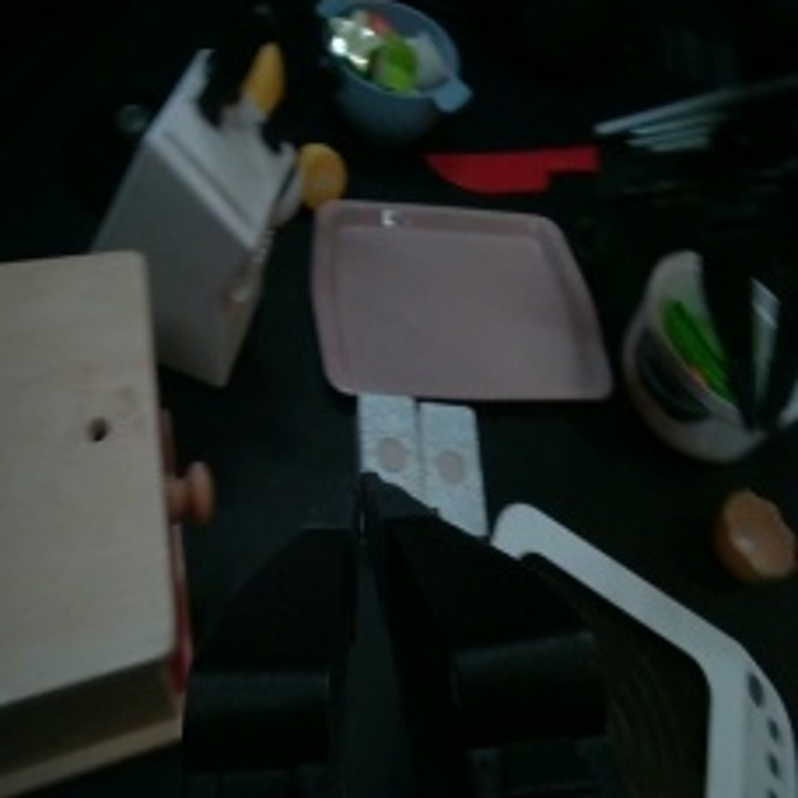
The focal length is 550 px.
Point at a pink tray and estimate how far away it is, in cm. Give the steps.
Position in the image: (407, 299)
Edge pixels: (462, 211), (462, 397)
Span in pixels = 397 − 211 = 186 px
Physical span ≈ 16.5 cm
Depth = focal length × physical span ÷ span in pixels = 550 × 16.5 ÷ 186 = 48.8 cm
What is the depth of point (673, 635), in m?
0.317
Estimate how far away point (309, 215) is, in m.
0.505
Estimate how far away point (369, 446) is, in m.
0.368
